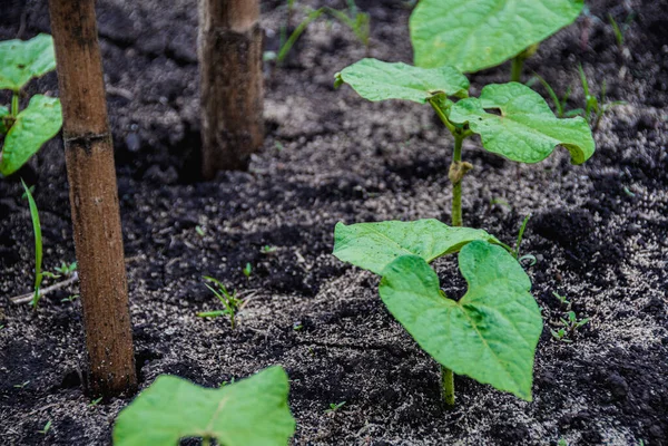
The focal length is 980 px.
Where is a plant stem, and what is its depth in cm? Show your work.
Position in the image: (457, 182)
Edges: (457, 225), (458, 133)
Apparent size = sqrt((458 - 457)^2 + (225 - 133)^2) = 92 px
Actual size ≈ 4.6 cm
Distance from the camera = focal length * actual size / apparent size = 980 * 4.6 / 92 = 49.0 cm
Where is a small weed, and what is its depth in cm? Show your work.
Position in the image: (595, 103)
Edges: (580, 65), (597, 128)
Apparent size = sqrt((597 - 580)^2 + (128 - 65)^2) = 65 px
Actual size ≈ 4.0 cm
Distance from the camera = focal length * actual size / apparent size = 980 * 4.0 / 65 = 60.3 cm
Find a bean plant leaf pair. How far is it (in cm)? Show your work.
Position in the image: (477, 115)
Edges: (345, 68), (592, 146)
Apparent size = sqrt((592 - 345)^2 + (146 - 68)^2) = 259 px
Actual size ≈ 12.1 cm
Distance from the camera = focal length * actual size / apparent size = 980 * 12.1 / 259 = 45.8 cm
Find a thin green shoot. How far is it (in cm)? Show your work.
Position in the image: (36, 245)
Edges: (21, 178), (36, 309)
Apparent size = sqrt((36 - 21)^2 + (309 - 178)^2) = 132 px
Actual size ≈ 6.5 cm
Distance from the camera = focal length * actual size / apparent size = 980 * 6.5 / 132 = 48.3 cm
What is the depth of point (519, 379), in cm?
37.2
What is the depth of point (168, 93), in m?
0.663
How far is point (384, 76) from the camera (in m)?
0.471
